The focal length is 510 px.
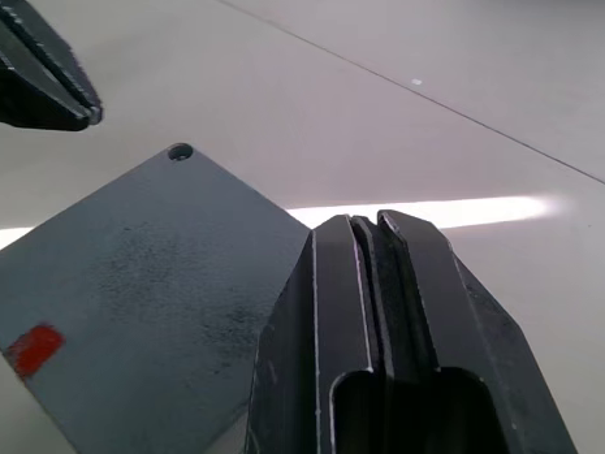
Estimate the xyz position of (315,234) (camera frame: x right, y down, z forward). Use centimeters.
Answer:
(0.3, 0.1, 9.6)

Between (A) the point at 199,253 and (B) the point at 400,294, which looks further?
(A) the point at 199,253

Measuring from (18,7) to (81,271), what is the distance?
6.3 cm

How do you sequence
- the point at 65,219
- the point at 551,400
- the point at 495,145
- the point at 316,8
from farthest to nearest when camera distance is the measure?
1. the point at 316,8
2. the point at 495,145
3. the point at 65,219
4. the point at 551,400

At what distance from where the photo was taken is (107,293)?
118mm

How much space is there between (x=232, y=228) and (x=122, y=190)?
0.108 ft

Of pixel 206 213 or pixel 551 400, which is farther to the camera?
pixel 206 213

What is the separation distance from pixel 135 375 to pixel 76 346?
1.5 centimetres

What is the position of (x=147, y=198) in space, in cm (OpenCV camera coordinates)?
(-4.1, -0.8, 13.8)

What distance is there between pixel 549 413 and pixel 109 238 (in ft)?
0.347

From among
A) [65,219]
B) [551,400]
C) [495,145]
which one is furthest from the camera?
[495,145]

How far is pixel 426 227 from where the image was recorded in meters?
0.083

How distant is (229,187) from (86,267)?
0.042 meters

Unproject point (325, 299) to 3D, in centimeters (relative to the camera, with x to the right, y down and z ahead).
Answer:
(0.3, 1.0, 7.0)

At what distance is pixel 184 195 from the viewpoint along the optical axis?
0.455ft

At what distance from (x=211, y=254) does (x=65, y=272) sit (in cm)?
3.4

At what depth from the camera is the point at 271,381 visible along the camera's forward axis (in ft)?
0.213

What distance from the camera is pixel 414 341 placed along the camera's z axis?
6.3 cm

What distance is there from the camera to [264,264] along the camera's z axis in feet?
0.407

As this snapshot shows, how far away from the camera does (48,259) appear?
12.4cm

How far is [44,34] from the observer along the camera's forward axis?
0.121 m

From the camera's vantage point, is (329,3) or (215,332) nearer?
(215,332)

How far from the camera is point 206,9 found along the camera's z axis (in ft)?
1.076
